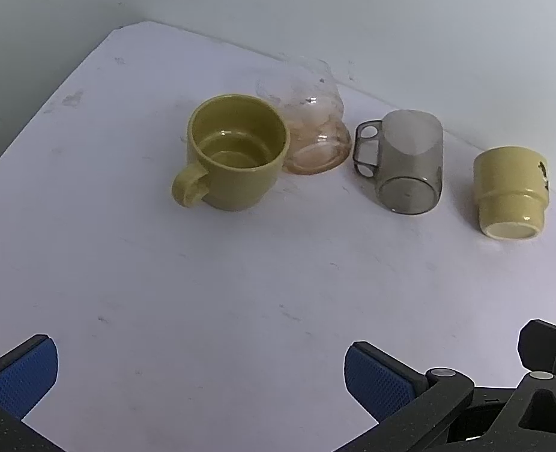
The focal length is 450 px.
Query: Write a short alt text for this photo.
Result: Mugs and a clear pinkish glass item stand on a pale table near a wall, with parts of a gripper showing at the bottom.
Query: Point 471,183 is how far from the camera?
Result: 509 millimeters.
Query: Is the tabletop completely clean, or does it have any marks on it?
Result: The pale tabletop has some faint smudges and scuff marks on it.
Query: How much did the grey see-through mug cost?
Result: I can't tell what the mug cost from the photo.
